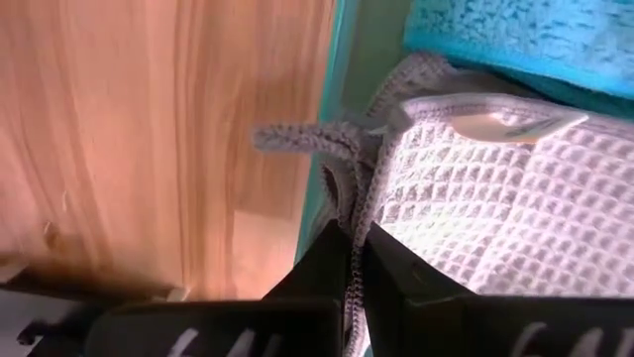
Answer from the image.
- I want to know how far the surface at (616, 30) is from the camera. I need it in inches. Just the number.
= 4.6
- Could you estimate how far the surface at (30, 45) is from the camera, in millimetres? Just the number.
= 145
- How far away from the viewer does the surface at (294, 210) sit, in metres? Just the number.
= 0.178
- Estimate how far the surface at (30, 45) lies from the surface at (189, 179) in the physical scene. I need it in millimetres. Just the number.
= 92
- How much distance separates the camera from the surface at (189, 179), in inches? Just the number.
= 6.8
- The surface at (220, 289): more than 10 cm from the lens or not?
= Yes.
